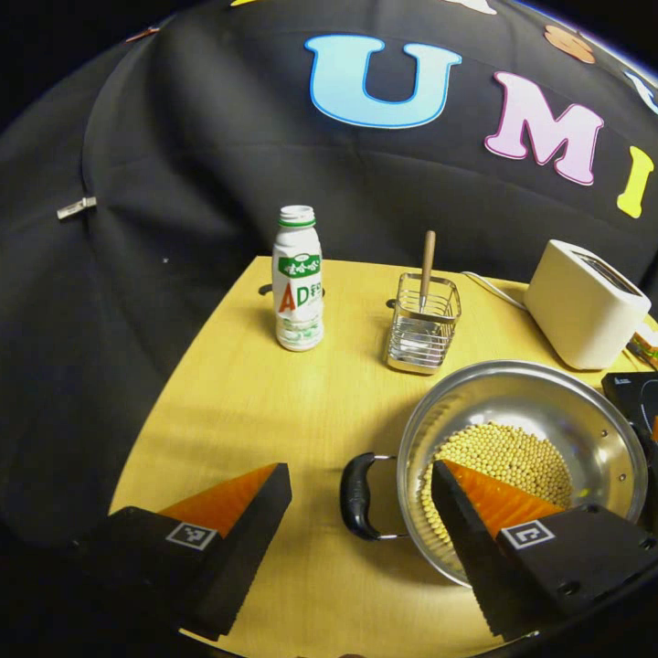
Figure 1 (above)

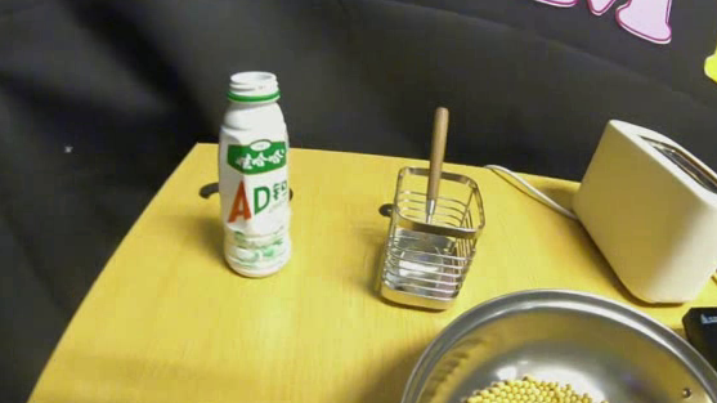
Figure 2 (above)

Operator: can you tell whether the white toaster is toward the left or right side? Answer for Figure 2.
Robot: Right
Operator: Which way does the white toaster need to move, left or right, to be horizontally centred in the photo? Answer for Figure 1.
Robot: Left
